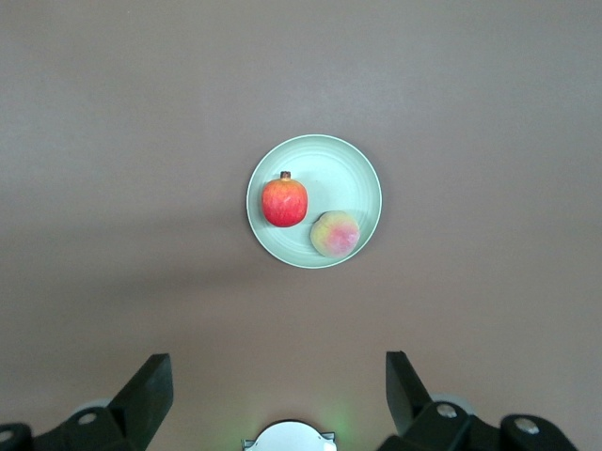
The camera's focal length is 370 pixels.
Q1. How big is the gap between the gripper tips and the fruit at pixel column 285, row 194?
A1. Estimated at 15.5 in.

